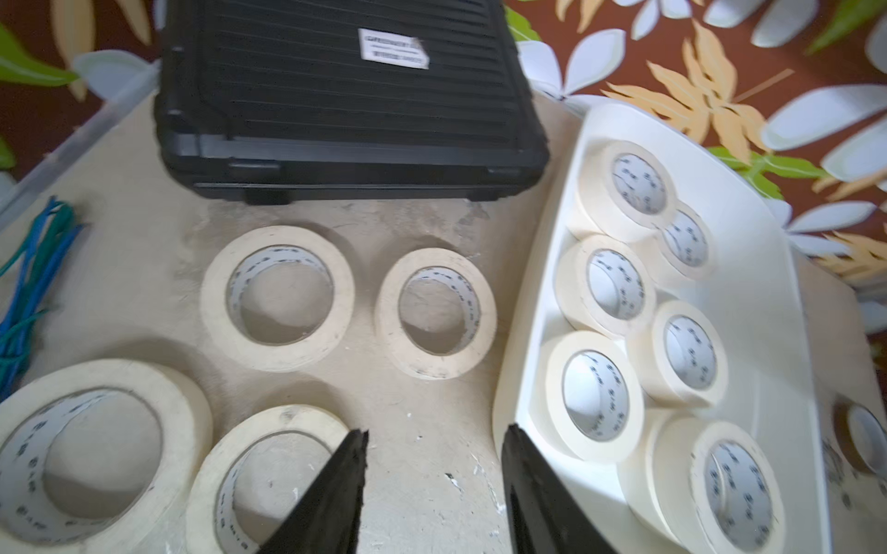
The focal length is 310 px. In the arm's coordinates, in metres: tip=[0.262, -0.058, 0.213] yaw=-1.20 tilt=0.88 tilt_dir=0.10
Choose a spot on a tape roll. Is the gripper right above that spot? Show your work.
Tape roll: pixel (269, 247)
Spot straight below the gripper: (368, 417)
Gap right in the picture ≈ -0.097 m
Gap up in the picture ≈ 0.127 m
Picture right, in the arm's axes = (cos(yaw), sin(yaw)) = (cos(-1.20), sin(-1.20)) = (0.362, -0.932)
Picture up, in the arm's axes = (-sin(yaw), cos(yaw)) = (0.932, 0.362)
Move = gap right × picture right + gap up × picture up = -0.097 × (0.362, -0.932) + 0.127 × (0.932, 0.362) = (0.083, 0.136) m
Goal = tip + move = (0.262, -0.058) + (0.083, 0.136) = (0.345, 0.078) m
Distance to move = √(0.083² + 0.136²) = 0.159 m
Lined up (within 0.02 m)? 0.159 ≥ 0.02, so no
